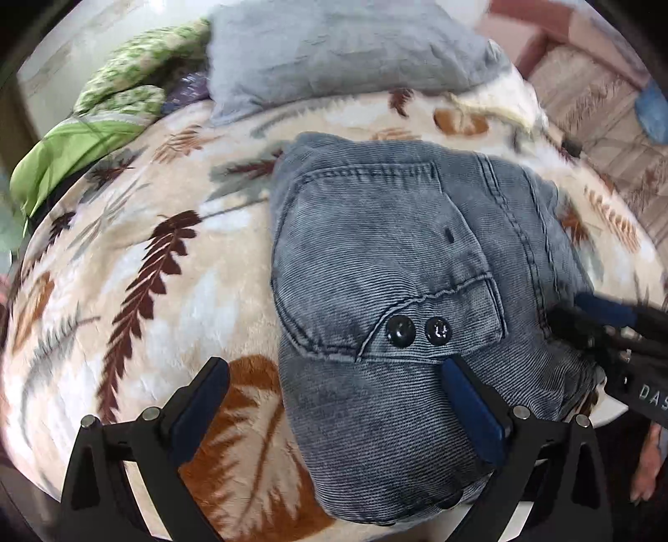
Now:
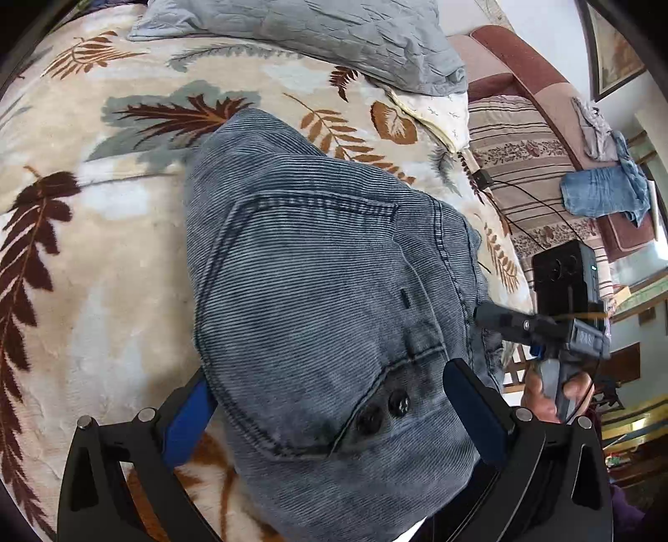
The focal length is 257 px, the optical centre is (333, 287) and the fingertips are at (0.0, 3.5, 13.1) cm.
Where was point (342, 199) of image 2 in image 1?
[373, 167]
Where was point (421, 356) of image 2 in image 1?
[463, 286]
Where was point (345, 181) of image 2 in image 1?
[372, 155]
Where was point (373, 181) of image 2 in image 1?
[406, 151]
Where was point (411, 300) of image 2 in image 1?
[454, 235]
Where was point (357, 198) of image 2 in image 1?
[390, 164]
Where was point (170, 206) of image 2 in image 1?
[264, 218]
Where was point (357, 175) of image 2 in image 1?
[384, 149]
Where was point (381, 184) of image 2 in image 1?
[414, 152]
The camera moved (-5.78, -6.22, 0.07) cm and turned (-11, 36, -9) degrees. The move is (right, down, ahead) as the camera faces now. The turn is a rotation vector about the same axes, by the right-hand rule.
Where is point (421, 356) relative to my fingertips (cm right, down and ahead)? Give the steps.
Match in image 1: (463, 286)
Lens distortion: small
Without the rotation = (463, 286) rotated by (11, -36, 9) degrees = (295, 244)
Disparity in x = 295 − 421 = -126 px
Pixels from centre = 295 − 333 = -38 px
Depth = (focal length × move right − pixels from centre × move ahead) / disparity = (257 × (-5.78) − (-38) × 0.07) / (-126) = (-1485.46 − (-2.66)) / (-126) = -1482.8 / (-126) = 11.8 cm
Right of the camera ≈ 4.4 cm
Down from the camera ≈ 3.4 cm
From the fingertips = (right, down, depth) − fingertips = (4.4, 3.4, 11.8) − (0.0, 3.5, 13.1) = (4.4, -0.1, -1.3) cm
Between the fingers? maybe
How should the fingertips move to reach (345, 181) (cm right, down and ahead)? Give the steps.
Match in image 1: (372, 155)
Lens distortion: significant, but it mostly cancels in the depth
Without the rotation = (372, 155) rotated by (11, -36, 9) degrees = (225, 63)
Disparity in x = 225 − 345 = -120 px
Pixels from centre = 225 − 333 = -108 px
Depth = (focal length × move right − pixels from centre × move ahead) / disparity = (257 × (-5.78) − (-108) × 0.07) / (-120) = (-1485.46 − (-7.56)) / (-120) = -1477.9 / (-120) = 12.3 cm
Right of the camera ≈ 0.6 cm
Down from the camera ≈ -5.4 cm
From the fingertips = (right, down, depth) − fingertips = (0.6, -5.4, 12.3) − (0.0, 3.5, 13.1) = (0.6, -8.9, -0.8) cm
Between the fingers? no
